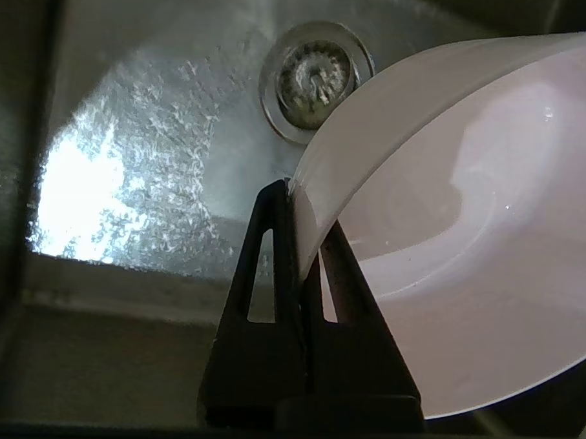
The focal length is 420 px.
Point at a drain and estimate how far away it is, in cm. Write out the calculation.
Pixel: (316, 81)
Edges: (267, 118), (350, 31)
Size in pixels = √((350 - 267)² + (118 - 31)²) = 120 px
True size ≈ 11.8 cm
Distance = focal length · true size / size in pixels = 420 · 11.8 / 120 = 41.3 cm
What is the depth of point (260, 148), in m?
0.426
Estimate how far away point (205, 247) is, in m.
0.443
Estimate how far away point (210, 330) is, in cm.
45.5
